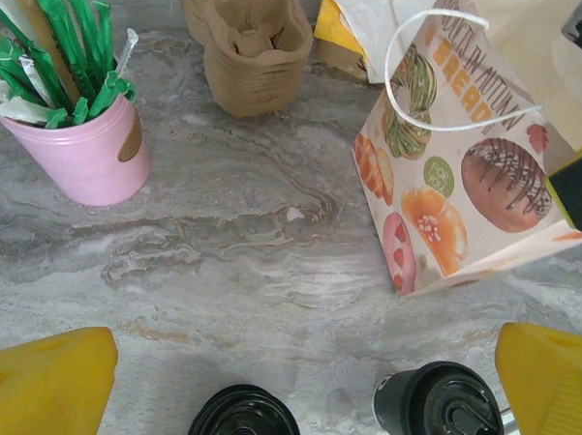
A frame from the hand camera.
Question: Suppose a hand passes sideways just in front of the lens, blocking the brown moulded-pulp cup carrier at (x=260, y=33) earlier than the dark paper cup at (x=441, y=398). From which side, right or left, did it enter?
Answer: Left

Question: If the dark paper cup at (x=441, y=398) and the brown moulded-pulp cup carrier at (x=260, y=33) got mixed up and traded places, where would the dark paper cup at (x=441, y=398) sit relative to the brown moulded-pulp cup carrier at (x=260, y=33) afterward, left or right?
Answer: Left

